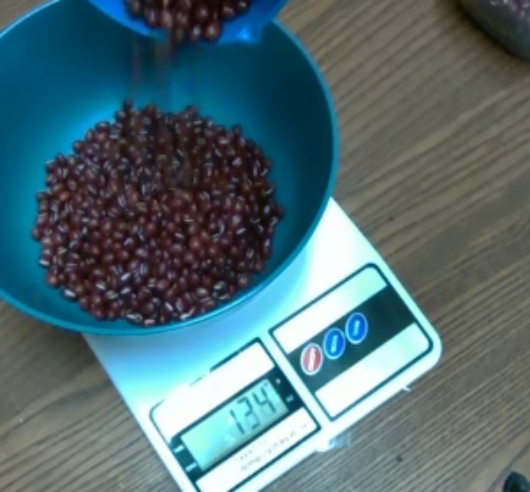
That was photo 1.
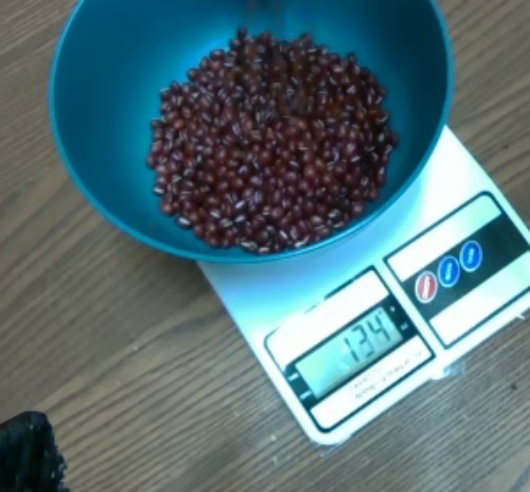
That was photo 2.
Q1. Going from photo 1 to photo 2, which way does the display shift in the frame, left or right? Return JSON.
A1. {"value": "right"}

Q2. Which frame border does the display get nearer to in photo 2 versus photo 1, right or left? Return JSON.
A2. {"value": "right"}

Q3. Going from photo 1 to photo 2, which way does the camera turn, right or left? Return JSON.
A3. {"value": "left"}

